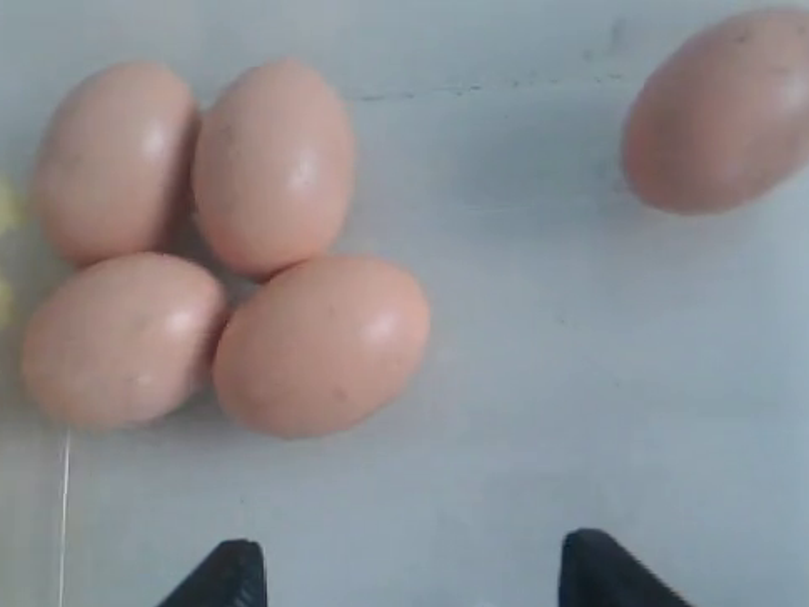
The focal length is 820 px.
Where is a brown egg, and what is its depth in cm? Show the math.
Position in the image: (743, 107)
Edge pixels: (689, 42), (785, 178)
Size in pixels = sqrt((785 - 689)^2 + (178 - 42)^2) = 166 px
Physical size: about 4.1 cm
Distance from the camera = focal length * physical size / size in pixels = 820 * 4.1 / 166 = 20.3 cm
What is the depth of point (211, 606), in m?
0.09
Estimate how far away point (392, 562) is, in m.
0.23
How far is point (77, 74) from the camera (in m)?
0.27
